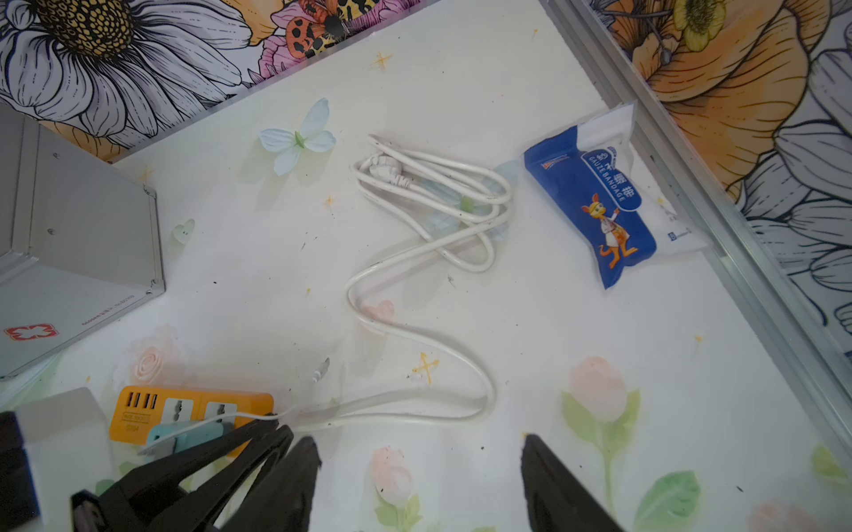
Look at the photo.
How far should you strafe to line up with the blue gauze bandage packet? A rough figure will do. 16 centimeters right
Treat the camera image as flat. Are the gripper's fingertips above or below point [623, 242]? below
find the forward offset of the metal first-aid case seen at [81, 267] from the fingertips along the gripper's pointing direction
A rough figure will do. 20 centimeters
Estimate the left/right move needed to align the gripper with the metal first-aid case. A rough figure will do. 34 centimeters left
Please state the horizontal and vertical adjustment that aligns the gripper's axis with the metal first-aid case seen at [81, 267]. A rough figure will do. 34 centimeters left / 3 centimeters down
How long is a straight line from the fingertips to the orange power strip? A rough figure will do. 34 centimeters
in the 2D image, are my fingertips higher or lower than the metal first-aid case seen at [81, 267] lower
